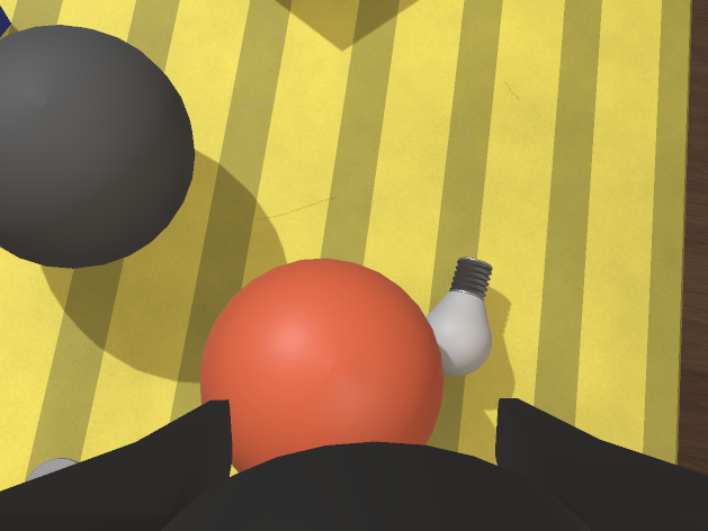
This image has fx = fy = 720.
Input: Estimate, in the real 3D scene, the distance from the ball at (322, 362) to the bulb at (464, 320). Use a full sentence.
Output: The real-world distance between the ball at (322, 362) and the bulb at (464, 320) is approximately 6.7cm.
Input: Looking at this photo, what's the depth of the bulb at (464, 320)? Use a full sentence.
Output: From the lens, the bulb at (464, 320) is about 22.0cm away.
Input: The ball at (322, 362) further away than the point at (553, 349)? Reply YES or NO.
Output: NO
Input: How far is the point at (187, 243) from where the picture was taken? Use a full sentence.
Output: The depth of the point at (187, 243) is 23.4cm.
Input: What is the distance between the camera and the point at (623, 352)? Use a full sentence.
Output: The point at (623, 352) sits 24.9cm from the camera.
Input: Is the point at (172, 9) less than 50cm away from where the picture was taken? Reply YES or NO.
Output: YES
